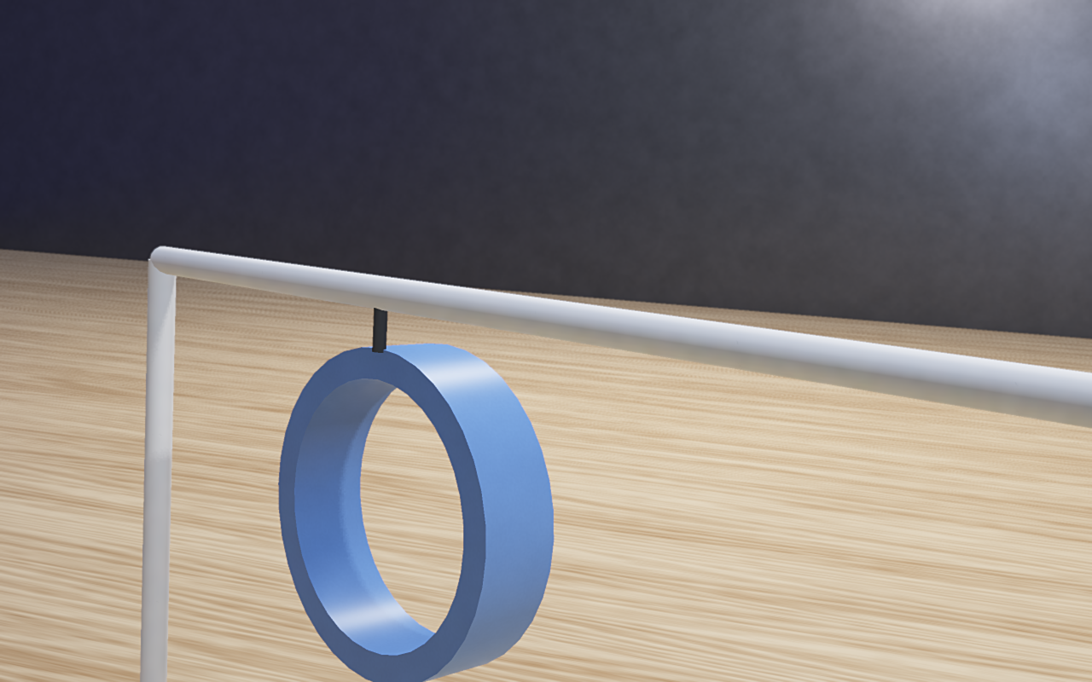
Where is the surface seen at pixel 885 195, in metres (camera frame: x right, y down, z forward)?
(0.804, -0.344, 3.025)

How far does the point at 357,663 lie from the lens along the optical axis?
35.9cm

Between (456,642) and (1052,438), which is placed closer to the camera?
(456,642)

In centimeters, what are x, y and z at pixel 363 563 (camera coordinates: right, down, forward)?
(-5.6, 6.8, 38.9)

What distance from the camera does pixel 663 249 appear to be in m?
3.217

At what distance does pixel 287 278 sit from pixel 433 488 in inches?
29.32

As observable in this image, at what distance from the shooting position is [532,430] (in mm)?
339

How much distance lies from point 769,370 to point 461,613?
0.118 m

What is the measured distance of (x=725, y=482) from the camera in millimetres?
1190

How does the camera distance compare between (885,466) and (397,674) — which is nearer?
(397,674)

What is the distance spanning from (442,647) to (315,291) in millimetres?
105

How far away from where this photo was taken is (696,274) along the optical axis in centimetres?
319.4

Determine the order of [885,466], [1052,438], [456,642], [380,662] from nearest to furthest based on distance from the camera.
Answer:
[456,642] < [380,662] < [885,466] < [1052,438]

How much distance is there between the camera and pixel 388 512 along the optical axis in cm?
101.0

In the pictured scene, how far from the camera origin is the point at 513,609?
0.333 meters

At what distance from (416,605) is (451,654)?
0.470 metres

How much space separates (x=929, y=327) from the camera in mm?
2964

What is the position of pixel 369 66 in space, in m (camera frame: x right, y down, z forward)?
(-0.474, -0.740, 3.443)

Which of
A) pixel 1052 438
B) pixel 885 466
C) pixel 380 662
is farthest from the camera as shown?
pixel 1052 438

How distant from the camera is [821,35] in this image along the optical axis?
3041 millimetres

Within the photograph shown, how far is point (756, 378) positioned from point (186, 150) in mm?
2274

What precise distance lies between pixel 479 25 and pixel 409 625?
3091mm
